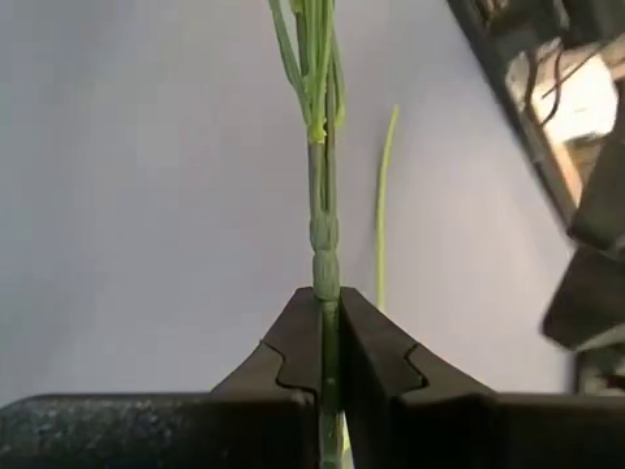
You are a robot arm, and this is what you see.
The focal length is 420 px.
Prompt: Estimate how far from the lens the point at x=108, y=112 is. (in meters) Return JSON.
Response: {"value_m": 0.190}

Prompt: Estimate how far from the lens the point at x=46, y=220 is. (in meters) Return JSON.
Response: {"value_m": 0.164}

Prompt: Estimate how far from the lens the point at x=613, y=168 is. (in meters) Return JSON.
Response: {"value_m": 0.140}

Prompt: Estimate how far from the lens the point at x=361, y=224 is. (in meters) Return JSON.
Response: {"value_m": 0.308}

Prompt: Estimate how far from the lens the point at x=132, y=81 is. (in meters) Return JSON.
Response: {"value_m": 0.201}

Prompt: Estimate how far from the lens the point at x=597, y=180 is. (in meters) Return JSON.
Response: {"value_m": 0.138}

